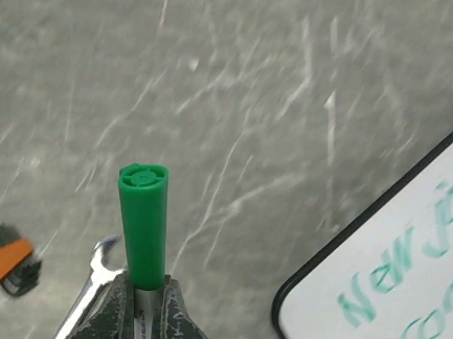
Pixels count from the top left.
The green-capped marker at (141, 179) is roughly 10 mm across.
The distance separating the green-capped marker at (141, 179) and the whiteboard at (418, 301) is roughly 363 mm.
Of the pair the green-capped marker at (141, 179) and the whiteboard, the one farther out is the whiteboard.
